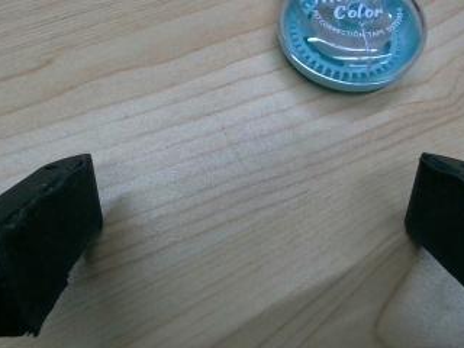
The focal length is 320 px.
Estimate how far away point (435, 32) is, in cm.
12.5
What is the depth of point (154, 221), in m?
0.10
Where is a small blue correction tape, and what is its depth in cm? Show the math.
Position in the image: (353, 39)
Opposite edges: (282, 45), (424, 45)
Apparent span = 424 - 282 = 142 px
Real span ≈ 4.9 cm
Distance from the camera = focal length * real span / apparent span = 320 * 4.9 / 142 = 11.0 cm
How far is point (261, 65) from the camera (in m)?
0.12
